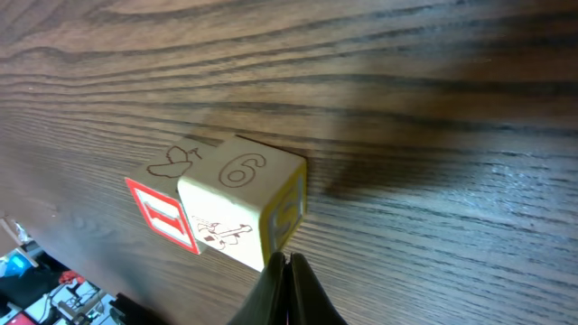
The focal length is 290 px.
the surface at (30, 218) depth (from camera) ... 50 cm
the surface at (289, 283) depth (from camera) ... 8 cm
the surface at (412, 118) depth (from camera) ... 7 cm
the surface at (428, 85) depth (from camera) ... 7 cm
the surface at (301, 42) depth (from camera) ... 8 cm
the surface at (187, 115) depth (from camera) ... 12 cm
